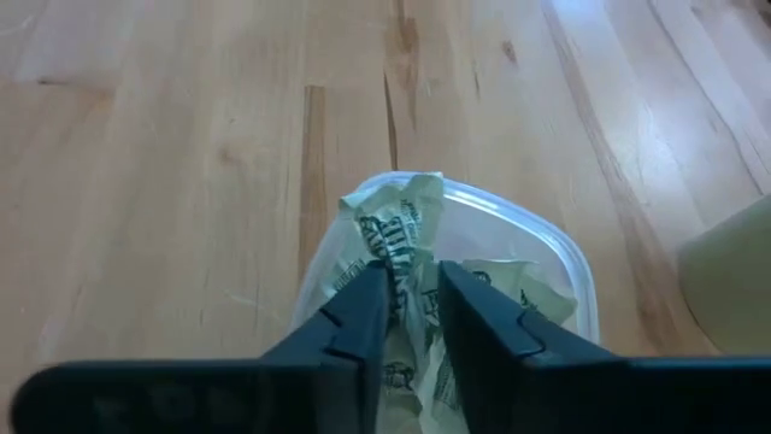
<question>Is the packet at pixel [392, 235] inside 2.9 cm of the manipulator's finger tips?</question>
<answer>Yes</answer>
